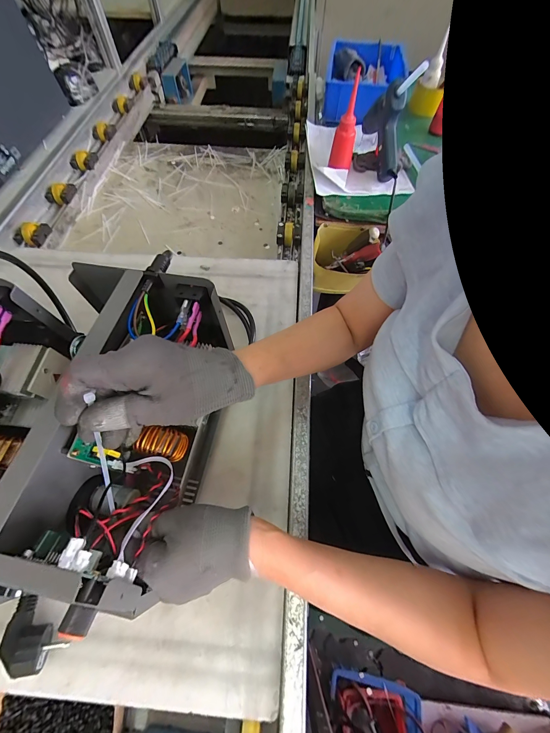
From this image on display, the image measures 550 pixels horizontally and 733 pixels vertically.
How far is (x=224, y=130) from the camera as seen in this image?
1.09m

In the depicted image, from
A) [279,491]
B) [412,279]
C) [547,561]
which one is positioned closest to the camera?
[547,561]

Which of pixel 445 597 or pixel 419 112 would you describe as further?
pixel 419 112

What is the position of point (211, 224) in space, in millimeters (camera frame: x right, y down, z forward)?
(-160, -359, 731)

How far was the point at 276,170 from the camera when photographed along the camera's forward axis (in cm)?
83.5

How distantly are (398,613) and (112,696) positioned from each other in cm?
28.3

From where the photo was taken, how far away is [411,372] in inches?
10.38

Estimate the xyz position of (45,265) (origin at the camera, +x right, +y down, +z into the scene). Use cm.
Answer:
(-43.3, -19.0, 54.7)

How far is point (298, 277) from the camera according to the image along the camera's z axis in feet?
1.72

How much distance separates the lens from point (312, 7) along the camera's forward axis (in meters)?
1.29

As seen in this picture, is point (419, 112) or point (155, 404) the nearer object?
point (155, 404)

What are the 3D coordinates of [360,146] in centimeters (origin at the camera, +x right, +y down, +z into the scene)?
(21.1, -54.4, 71.5)

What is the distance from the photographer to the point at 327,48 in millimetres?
1223

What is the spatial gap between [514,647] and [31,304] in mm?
489

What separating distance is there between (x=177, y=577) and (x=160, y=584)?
1.3 cm

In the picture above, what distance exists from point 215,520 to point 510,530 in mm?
206

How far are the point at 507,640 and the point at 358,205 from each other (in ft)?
2.15

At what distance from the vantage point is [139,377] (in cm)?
20.3

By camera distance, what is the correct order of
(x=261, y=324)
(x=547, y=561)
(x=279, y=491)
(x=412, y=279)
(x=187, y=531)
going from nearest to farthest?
1. (x=547, y=561)
2. (x=187, y=531)
3. (x=412, y=279)
4. (x=279, y=491)
5. (x=261, y=324)

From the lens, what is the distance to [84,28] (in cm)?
86.7

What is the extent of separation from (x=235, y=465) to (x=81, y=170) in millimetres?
895

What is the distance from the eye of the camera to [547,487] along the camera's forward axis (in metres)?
0.15

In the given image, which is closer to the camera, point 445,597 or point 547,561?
point 547,561
